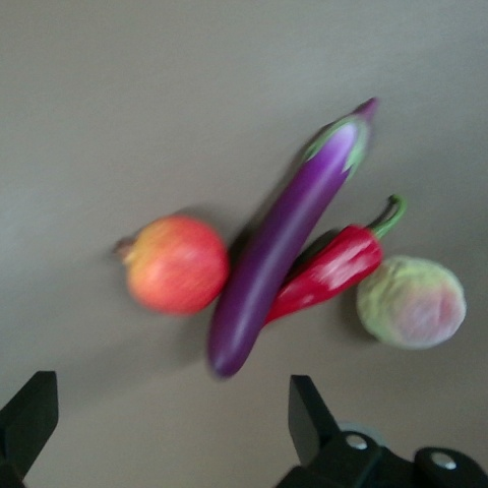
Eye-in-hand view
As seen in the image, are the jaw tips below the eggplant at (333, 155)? Yes.
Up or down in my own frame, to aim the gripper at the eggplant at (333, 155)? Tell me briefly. The gripper should go up.
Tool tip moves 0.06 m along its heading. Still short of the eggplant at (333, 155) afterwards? yes
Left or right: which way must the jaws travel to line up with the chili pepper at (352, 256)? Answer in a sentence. For alignment with the chili pepper at (352, 256), the direction of travel is right.
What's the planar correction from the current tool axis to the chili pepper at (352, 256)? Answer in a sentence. Move the gripper 0.131 m to the right and 0.043 m up.
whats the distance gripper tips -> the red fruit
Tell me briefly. Distance from the fingertips to the red fruit: 0.125 m.
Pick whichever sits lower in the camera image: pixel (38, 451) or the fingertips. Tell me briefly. In the camera image, pixel (38, 451) appears lower than the fingertips.
